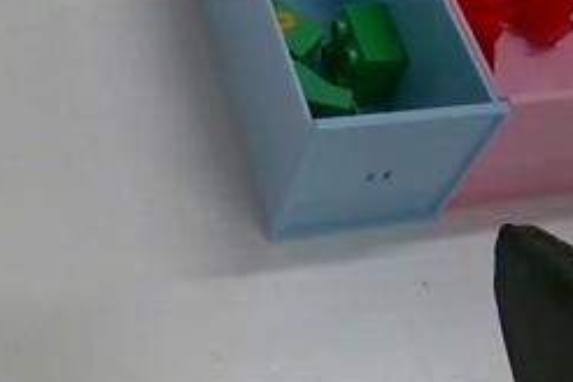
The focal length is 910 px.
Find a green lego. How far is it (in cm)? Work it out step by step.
Pixel: (364, 50)
Endpoints: (326, 65), (402, 43)
Size in the image = √((402 - 326)² + (65 - 43)²) = 79 px
Physical size ≈ 3.3 cm
Depth = focal length · physical size / size in the image = 910 · 3.3 / 79 = 38.0 cm
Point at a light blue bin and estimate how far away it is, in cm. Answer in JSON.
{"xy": [331, 173], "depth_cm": 32.6}
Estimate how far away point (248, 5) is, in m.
0.355
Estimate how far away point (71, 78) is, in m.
0.383
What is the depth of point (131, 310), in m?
0.327
